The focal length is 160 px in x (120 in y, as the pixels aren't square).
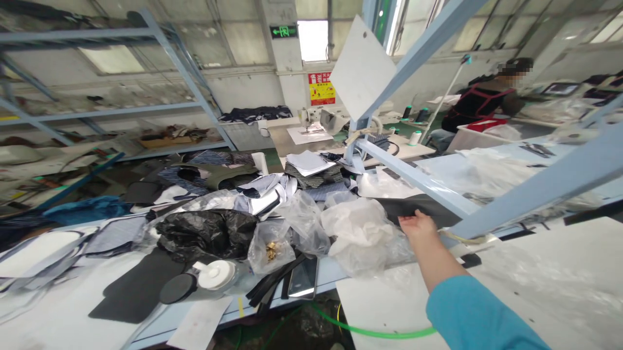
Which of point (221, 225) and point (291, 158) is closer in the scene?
point (221, 225)

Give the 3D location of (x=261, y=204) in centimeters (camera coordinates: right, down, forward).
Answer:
(-19.3, 13.2, 55.9)

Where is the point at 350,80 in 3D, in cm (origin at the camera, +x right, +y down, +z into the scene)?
(12.8, -45.6, 55.4)

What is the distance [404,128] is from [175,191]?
6.317 ft

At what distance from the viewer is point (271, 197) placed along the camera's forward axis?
0.56m

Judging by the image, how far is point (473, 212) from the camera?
1.074ft

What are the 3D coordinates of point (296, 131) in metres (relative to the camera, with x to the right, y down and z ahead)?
(-0.177, -0.597, 1.532)

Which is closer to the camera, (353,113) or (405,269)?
(405,269)

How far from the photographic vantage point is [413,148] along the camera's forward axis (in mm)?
1141

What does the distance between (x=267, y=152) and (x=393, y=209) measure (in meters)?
3.11

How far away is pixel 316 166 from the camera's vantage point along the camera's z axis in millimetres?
609

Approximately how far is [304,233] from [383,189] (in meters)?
0.46

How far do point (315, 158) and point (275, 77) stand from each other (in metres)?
3.02

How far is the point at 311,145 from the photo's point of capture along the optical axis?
1.57 m

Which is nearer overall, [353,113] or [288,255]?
[288,255]

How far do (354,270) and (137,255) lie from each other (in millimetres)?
782

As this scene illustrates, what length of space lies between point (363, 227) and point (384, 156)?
13.60 inches

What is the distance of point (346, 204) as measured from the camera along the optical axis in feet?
1.66

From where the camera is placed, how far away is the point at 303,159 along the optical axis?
657 millimetres

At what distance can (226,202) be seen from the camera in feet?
2.13

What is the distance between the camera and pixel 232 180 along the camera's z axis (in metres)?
1.02
